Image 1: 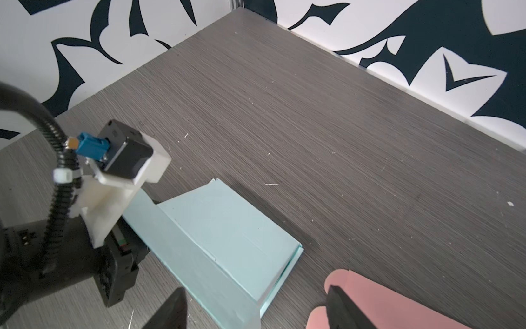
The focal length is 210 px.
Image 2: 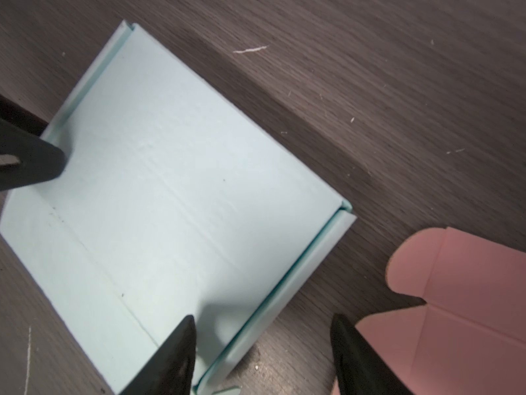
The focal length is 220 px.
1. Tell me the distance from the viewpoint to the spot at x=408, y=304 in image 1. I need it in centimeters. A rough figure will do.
Maybe 26 centimetres.
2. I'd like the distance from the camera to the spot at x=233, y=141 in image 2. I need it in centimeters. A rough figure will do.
Estimated at 10 centimetres.
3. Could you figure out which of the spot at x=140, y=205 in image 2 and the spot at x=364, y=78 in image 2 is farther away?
Farther: the spot at x=364, y=78 in image 2
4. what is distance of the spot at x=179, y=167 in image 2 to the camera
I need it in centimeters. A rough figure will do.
Roughly 11 centimetres from the viewpoint.
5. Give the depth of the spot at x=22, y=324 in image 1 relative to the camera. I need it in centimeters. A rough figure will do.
Its depth is about 26 centimetres.
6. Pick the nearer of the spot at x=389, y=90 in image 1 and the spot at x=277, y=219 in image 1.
The spot at x=277, y=219 in image 1 is nearer the lens.
